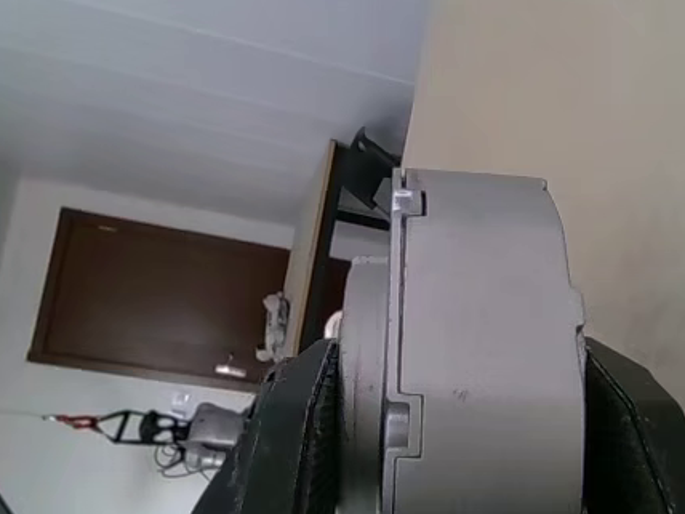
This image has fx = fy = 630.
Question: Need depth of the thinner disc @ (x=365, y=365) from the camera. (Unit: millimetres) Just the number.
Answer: 87

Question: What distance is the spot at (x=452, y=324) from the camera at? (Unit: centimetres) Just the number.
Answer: 8.0

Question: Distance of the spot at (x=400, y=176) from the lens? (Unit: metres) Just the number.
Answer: 0.099

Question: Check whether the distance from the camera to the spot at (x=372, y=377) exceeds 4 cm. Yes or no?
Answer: Yes.

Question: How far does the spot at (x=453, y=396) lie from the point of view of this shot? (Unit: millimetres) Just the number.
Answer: 76

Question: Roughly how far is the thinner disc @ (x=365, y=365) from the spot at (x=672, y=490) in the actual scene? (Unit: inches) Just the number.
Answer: 1.6

